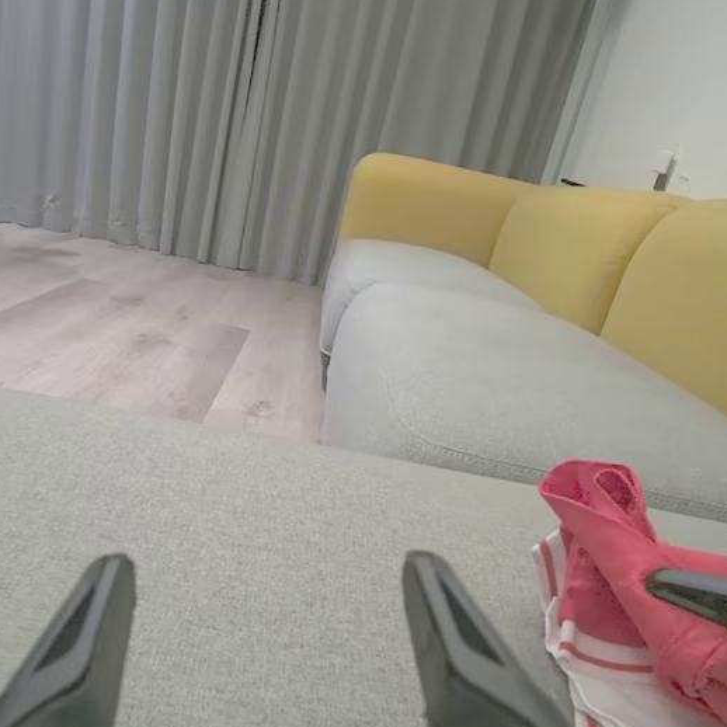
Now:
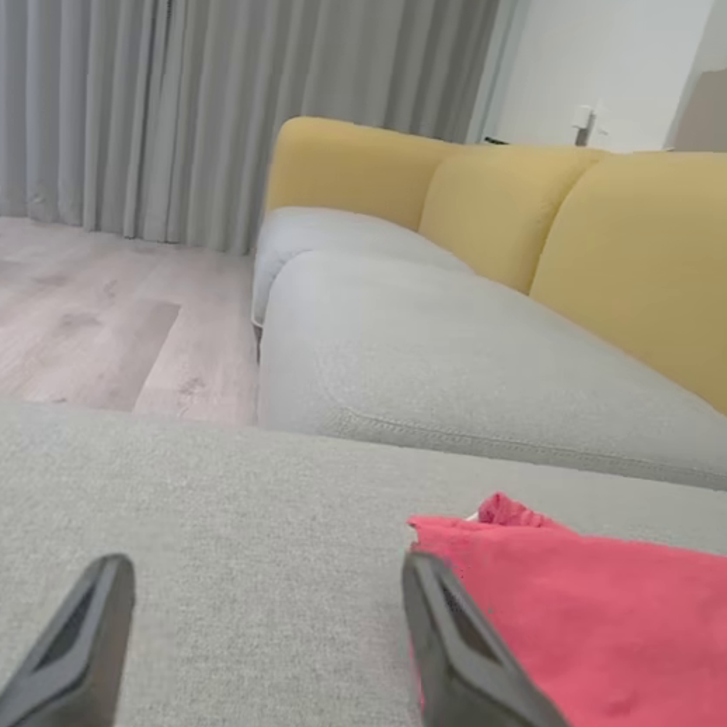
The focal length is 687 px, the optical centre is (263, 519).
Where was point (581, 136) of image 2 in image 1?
[660, 181]
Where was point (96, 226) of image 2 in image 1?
[171, 251]
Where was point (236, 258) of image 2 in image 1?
[306, 287]
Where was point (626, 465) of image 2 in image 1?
[694, 507]
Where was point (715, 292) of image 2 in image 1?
out of view
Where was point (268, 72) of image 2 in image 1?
[348, 108]
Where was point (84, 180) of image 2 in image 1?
[164, 206]
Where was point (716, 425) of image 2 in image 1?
out of view
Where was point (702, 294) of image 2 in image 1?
out of view
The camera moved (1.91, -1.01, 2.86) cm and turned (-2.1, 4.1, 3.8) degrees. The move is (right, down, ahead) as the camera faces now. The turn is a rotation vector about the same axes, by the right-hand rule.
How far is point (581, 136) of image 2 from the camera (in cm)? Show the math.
Same point in image 1: (660, 181)
Lens distortion: too large to triangulate
Depth ≈ 211.5 cm
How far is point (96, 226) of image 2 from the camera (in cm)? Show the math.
Same point in image 1: (171, 251)
Lens distortion: small
Without the rotation = (171, 251) rotated by (2.1, -4.1, -3.8) degrees = (100, 226)
Parallax in x = 100 − 96 = 4 px, too small to triangulate
Depth ≈ 356.1 cm
